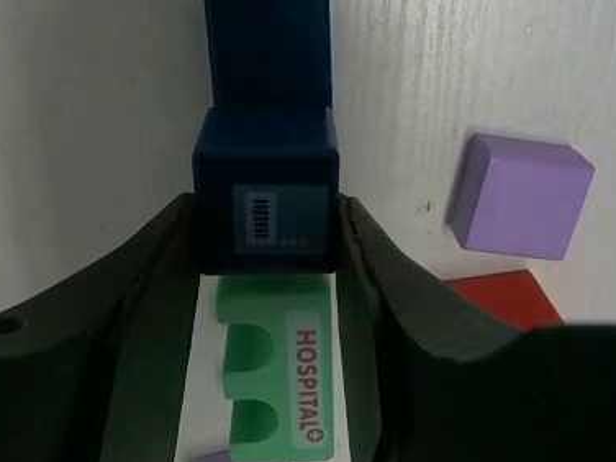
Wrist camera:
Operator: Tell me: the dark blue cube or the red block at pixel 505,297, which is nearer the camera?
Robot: the dark blue cube
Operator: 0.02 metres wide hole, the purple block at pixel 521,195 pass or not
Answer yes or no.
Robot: no
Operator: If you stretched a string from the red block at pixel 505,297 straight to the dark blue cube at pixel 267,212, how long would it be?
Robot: 0.092 metres
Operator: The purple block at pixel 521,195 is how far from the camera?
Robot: 0.172 metres
